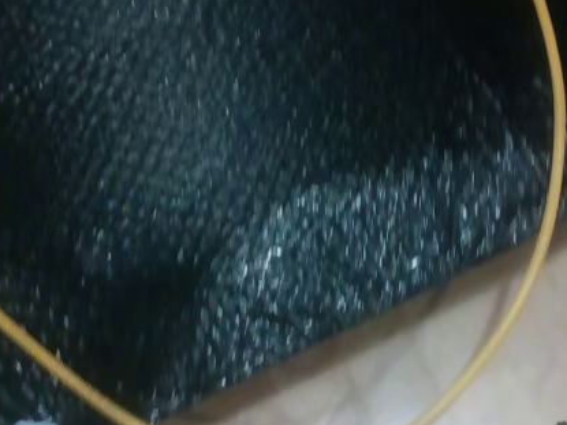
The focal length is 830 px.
[request] How far away does point column 499, row 235 sit from the point where this was shot?
[reply] Approx. 42.4 cm.
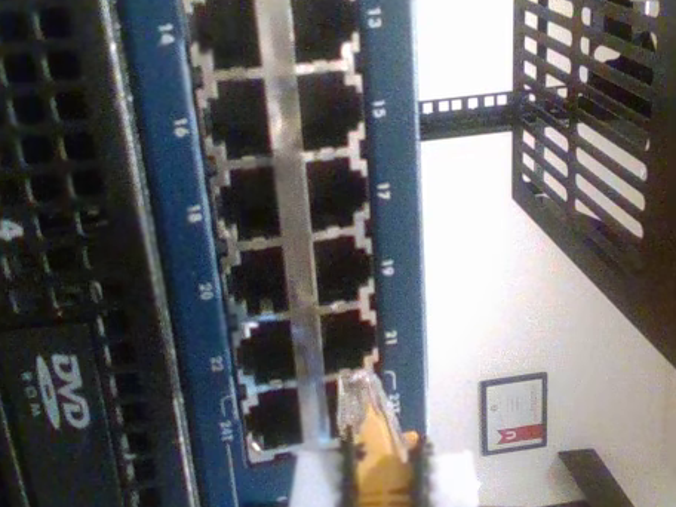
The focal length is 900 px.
[request] How far away does point column 21, row 64 sit from the point where this was shot?
[reply] Approx. 12.2 cm.
